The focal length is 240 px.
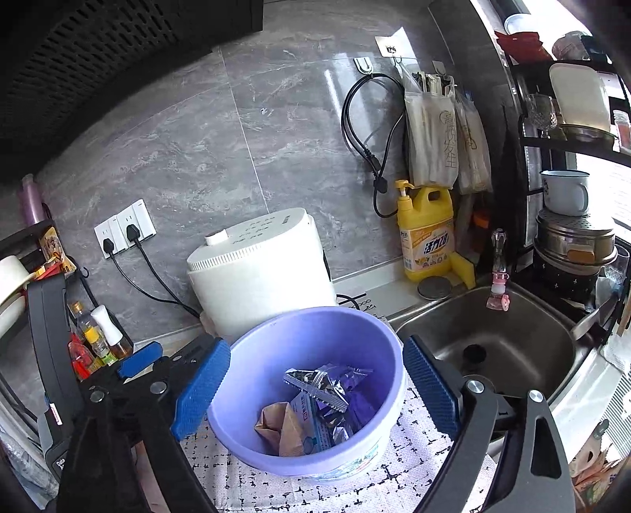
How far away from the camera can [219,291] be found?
0.986 feet

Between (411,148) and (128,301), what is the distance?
0.784 m

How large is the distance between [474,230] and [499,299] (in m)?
0.270

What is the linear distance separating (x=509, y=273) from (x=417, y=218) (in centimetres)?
26.1

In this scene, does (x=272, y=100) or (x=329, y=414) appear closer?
(x=329, y=414)

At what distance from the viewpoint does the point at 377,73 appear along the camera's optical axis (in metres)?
0.392

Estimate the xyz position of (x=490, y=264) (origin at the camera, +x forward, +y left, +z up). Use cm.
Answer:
(48.5, -43.0, 1.6)

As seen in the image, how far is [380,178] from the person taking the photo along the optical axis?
0.478 m

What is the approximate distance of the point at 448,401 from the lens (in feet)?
0.213

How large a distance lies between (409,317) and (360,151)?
36.5cm

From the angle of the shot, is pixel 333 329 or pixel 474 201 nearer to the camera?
pixel 333 329

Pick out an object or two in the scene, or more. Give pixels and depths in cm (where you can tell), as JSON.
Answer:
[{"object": "crumpled silver foil wrapper", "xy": [323, 383], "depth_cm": 24.9}, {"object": "steel sink", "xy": [493, 347], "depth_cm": 45.3}, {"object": "blue-and-white packet", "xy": [308, 418], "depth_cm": 25.0}, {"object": "brown paper scrap", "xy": [280, 430]}, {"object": "purple bucket", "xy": [355, 462]}]

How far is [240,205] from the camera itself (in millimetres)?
481

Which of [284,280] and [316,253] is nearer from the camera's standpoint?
[284,280]

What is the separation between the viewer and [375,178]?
484mm

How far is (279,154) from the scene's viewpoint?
45.6 cm

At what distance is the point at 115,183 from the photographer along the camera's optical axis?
1.275ft

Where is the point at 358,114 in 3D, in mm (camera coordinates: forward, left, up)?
(444, -94, 341)
